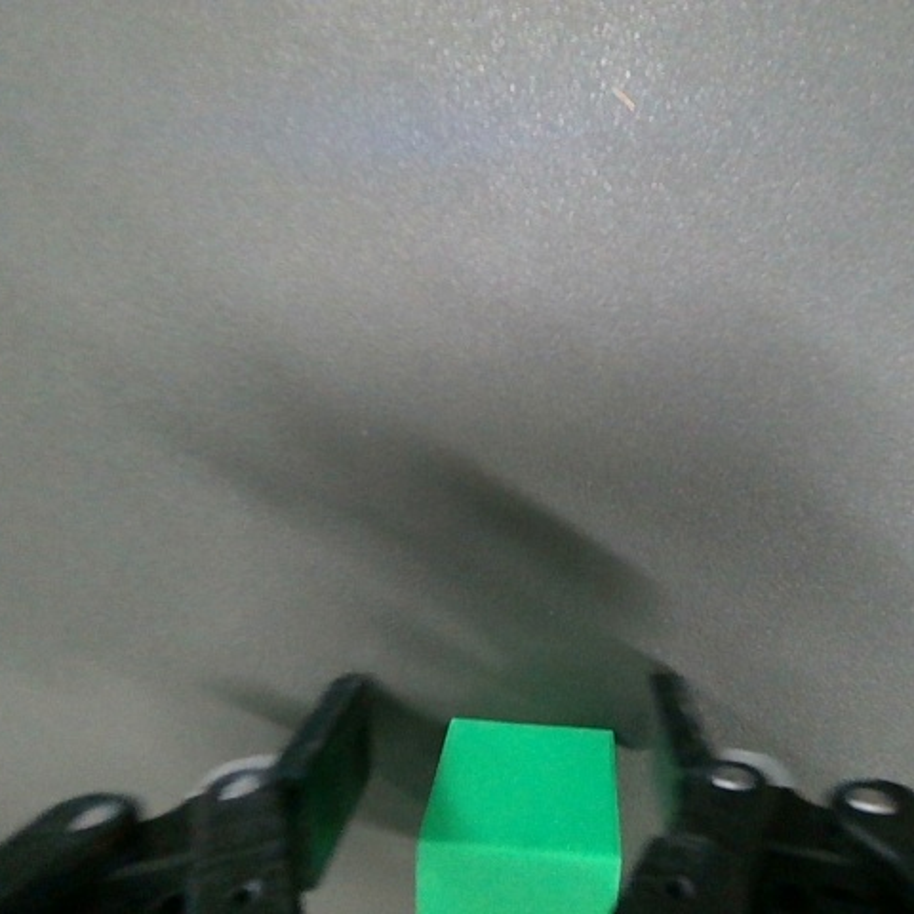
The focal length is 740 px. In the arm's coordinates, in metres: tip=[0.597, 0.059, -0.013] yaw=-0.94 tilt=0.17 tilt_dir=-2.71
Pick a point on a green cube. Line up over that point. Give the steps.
Green cube: pixel (518, 836)
Going straight down, the gripper lands at: (509, 744)
Error right in the image ≈ 0.006 m
Error up in the image ≈ 0.009 m, after correcting for the viewing angle (in raw pixels, the point is below the landing spot)
Image right, in the arm's axes = (cos(yaw), sin(yaw)) = (cos(-0.94), sin(-0.94)) = (0.590, -0.808)
Image up, in the arm's axes = (-sin(yaw), cos(yaw)) = (0.808, 0.590)
Move = error right · image right + error up · image up = 0.006 · (0.590, -0.808) + 0.009 · (0.808, 0.590) = (0.011, 0.000) m
Goal = tip + move = (0.597, 0.059) + (0.011, 0.000) = (0.608, 0.059) m
Length of the move = √(0.011² + 0.000²) = 0.011 m
Already lined up (within 0.02 m)? 0.011 < 0.02, so yes
